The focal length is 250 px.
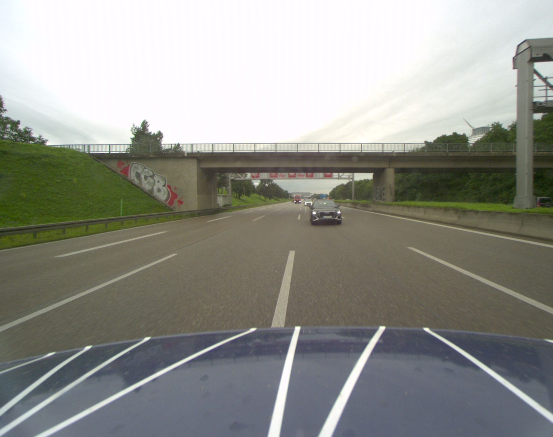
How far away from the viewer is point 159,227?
17.9 meters

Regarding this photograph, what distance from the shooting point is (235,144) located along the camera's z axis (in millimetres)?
27908

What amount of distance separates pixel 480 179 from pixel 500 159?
3169cm

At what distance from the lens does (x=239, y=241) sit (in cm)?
1055

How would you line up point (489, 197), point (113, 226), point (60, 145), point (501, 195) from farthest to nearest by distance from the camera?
point (489, 197) → point (501, 195) → point (60, 145) → point (113, 226)

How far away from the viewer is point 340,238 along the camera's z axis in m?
9.96

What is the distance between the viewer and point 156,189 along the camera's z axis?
97.7 feet

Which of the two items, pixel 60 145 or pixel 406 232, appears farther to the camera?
pixel 60 145

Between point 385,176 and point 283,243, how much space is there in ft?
74.7

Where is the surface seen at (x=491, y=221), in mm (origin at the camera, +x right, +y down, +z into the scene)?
(8743, 141, 9407)

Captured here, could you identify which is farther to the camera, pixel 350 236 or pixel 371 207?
pixel 371 207

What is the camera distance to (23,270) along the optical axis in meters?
7.60

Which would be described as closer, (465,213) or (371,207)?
(465,213)

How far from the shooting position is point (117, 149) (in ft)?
97.0

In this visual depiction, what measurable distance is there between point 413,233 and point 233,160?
75.2ft

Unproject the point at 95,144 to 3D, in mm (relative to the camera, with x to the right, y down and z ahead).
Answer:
(-20158, -8393, 29688)

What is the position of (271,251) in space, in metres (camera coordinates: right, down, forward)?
(-0.09, 1.06, 8.23)

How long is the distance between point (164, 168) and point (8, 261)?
72.9 ft

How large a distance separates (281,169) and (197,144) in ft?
32.8

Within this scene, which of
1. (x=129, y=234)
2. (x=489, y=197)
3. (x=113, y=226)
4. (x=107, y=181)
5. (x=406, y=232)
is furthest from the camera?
(x=489, y=197)

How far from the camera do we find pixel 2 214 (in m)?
17.8

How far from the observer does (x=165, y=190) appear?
2967 centimetres

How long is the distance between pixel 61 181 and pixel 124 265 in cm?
2132
